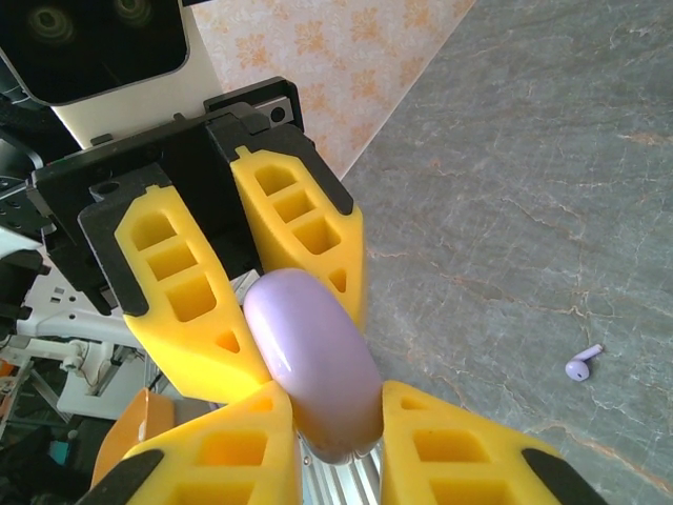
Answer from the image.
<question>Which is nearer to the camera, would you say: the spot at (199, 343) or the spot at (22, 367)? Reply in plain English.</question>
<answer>The spot at (199, 343), by the look of it.</answer>
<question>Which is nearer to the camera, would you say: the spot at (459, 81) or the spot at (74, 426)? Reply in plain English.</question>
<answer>The spot at (459, 81), by the look of it.</answer>
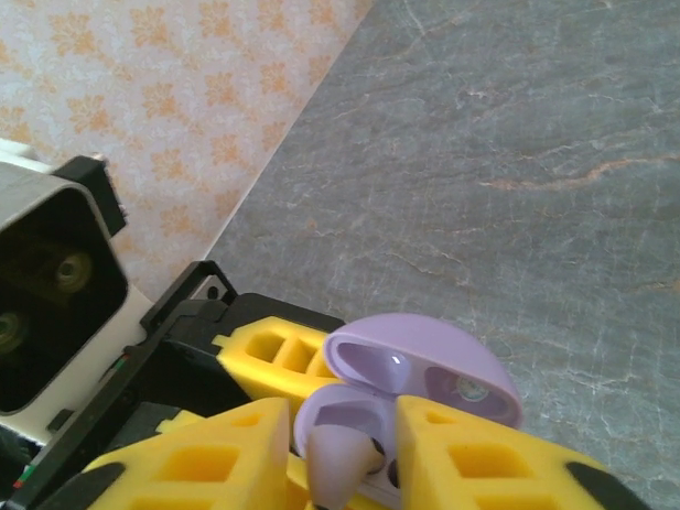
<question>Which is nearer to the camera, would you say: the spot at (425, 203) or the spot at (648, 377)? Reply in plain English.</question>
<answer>The spot at (648, 377), by the look of it.</answer>
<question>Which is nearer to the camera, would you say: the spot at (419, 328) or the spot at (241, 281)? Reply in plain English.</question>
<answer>The spot at (419, 328), by the look of it.</answer>
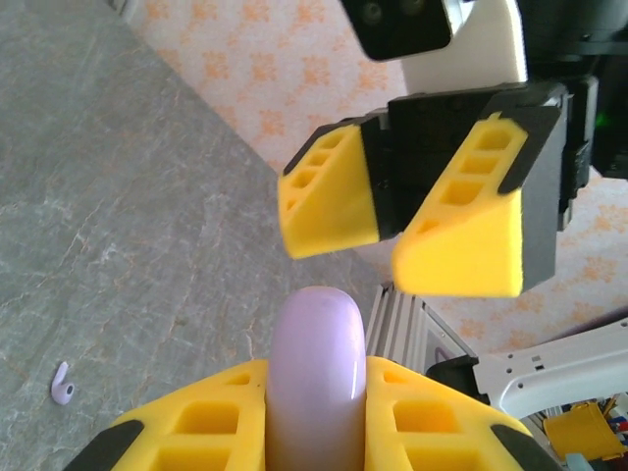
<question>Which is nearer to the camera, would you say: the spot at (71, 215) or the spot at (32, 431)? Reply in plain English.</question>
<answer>The spot at (32, 431), by the look of it.</answer>
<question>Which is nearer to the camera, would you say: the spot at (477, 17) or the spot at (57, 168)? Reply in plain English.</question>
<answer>The spot at (477, 17), by the look of it.</answer>
